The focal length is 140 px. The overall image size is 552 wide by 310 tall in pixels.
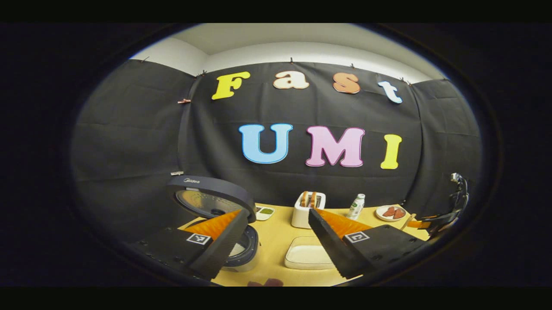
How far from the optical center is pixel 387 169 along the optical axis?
70.6 cm

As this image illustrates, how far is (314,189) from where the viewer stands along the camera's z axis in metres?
0.839

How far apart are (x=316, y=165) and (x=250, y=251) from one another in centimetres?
66.9

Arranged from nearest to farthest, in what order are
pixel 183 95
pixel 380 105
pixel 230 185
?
1. pixel 230 185
2. pixel 380 105
3. pixel 183 95

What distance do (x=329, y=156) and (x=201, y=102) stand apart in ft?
3.411

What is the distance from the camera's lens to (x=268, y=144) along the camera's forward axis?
0.852m

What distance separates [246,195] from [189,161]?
0.924 metres

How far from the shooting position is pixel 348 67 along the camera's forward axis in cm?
69.2

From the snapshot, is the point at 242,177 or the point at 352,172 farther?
the point at 242,177

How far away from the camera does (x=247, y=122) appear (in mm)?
856

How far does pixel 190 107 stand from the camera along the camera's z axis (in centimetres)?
92.5

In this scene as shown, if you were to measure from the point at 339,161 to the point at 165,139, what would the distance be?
1.225 meters

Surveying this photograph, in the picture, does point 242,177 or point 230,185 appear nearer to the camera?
point 230,185

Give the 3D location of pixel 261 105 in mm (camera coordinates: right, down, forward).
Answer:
(-99, -380, 831)

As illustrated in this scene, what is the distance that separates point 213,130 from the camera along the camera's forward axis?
0.904 m

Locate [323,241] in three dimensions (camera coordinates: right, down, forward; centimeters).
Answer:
(4.0, 8.1, 9.0)

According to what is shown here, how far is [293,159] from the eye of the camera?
0.839m

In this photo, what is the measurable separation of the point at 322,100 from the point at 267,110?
362 millimetres

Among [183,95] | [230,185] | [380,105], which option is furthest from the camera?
[183,95]

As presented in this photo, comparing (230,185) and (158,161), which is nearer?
(230,185)

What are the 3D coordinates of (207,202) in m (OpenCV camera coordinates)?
(-0.195, 0.144, 0.334)

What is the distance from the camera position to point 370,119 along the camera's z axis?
0.716m

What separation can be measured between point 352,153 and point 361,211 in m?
0.425
